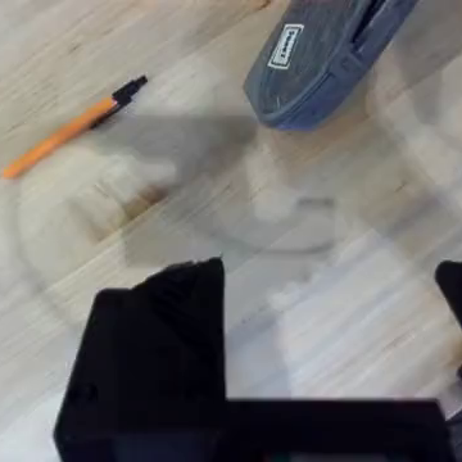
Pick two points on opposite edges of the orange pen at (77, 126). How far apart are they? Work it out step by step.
Actual size ~ 14.7 cm
Edge pixels: (3, 176), (146, 81)
Size in pixels = sqrt((146 - 3)**2 + (176 - 81)**2) = 172 px
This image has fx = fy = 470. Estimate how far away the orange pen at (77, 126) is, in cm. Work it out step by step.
Distance = focal length * actual size / size in pixels = 470 * 14.7 / 172 = 40.2 cm
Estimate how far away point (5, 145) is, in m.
0.40
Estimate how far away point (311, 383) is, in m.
0.47
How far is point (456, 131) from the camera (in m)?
0.46
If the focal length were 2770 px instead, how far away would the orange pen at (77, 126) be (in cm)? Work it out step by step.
Distance = focal length * actual size / size in pixels = 2770 * 14.7 / 172 = 236.7 cm
